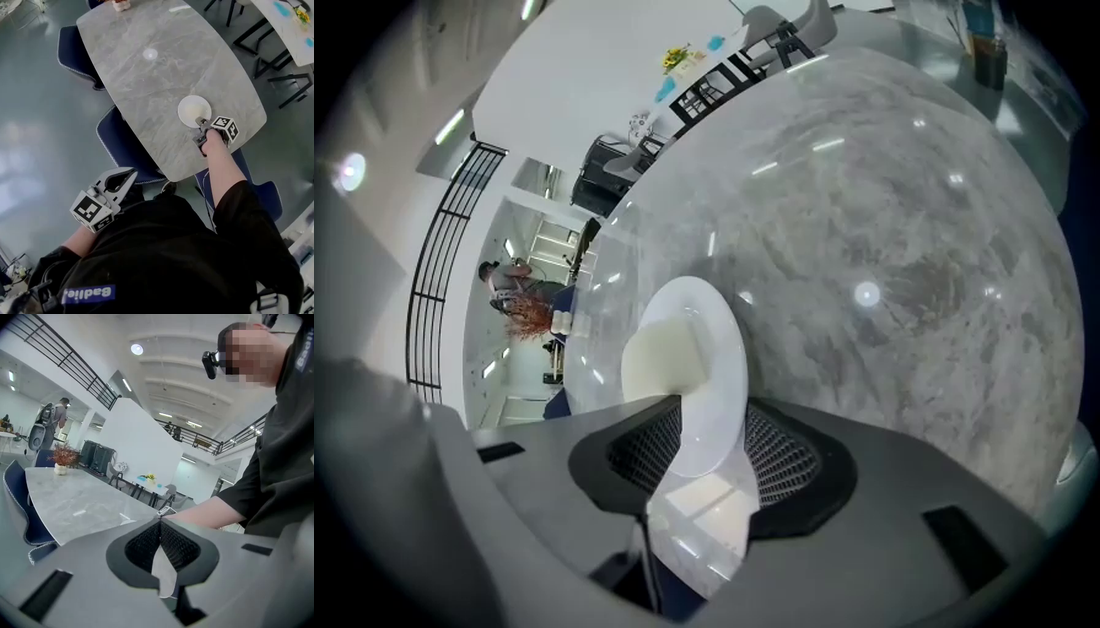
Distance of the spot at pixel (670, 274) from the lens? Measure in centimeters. 19.3
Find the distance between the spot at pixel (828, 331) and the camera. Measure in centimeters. 8.4
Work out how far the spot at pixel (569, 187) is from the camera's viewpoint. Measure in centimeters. 475.6
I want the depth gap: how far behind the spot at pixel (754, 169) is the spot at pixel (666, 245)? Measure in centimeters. 7.6
